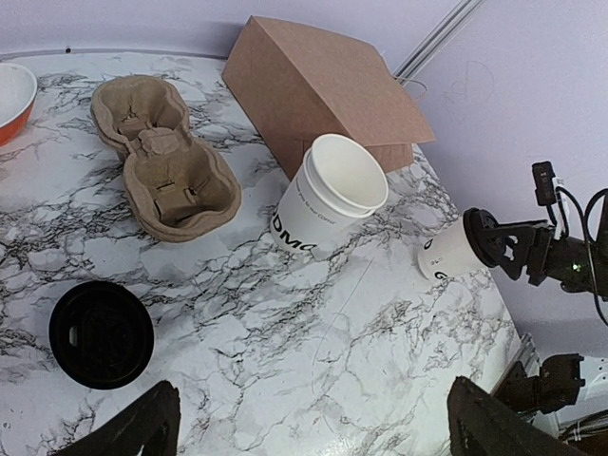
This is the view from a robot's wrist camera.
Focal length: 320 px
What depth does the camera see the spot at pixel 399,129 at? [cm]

45.5

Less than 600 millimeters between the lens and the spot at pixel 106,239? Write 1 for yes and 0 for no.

1

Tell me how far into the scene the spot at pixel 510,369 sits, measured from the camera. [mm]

502

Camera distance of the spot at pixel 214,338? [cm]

28.2

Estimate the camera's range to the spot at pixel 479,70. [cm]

62.0

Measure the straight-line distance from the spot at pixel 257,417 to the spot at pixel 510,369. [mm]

507

